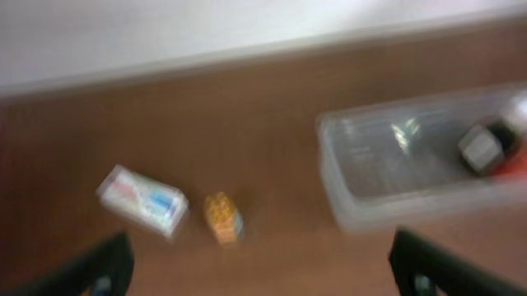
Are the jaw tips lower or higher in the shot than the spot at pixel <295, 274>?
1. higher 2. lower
1
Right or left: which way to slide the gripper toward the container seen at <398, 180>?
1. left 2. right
2
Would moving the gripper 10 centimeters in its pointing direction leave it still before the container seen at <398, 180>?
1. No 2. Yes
2
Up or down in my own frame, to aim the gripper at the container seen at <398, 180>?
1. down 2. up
1
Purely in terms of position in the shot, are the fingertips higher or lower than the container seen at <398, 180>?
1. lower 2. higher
1
